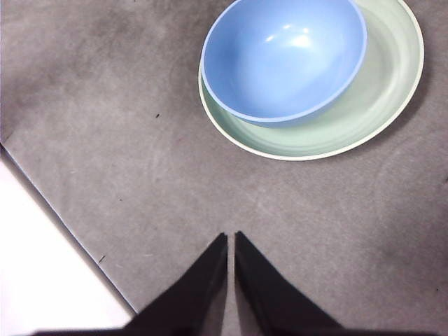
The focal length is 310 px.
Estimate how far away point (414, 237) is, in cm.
24.0
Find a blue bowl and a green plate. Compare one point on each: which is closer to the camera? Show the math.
Blue bowl: at (278, 59), depth ≈ 31.5 cm
Green plate: at (381, 90), depth ≈ 27.9 cm
Compare the depths: 27.9 < 31.5
Closer: green plate
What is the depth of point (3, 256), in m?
0.347
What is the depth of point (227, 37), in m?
0.301
